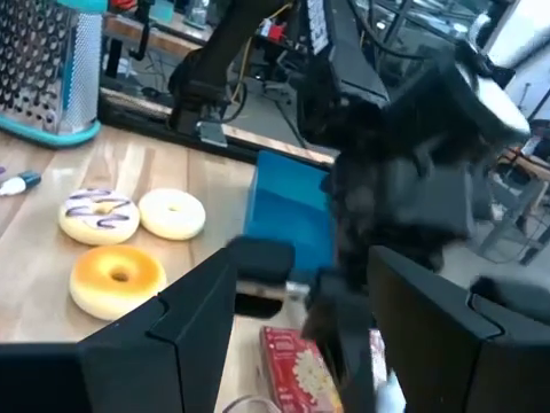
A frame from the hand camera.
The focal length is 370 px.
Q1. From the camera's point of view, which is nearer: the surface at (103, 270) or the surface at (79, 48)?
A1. The surface at (103, 270).

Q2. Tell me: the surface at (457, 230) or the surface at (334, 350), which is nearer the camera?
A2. The surface at (457, 230).

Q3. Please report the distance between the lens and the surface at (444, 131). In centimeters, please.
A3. 21 cm.

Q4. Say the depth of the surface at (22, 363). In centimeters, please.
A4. 3 cm.

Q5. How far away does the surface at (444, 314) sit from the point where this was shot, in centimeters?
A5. 7 cm.

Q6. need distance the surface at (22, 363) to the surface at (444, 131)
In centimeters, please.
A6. 22 cm.

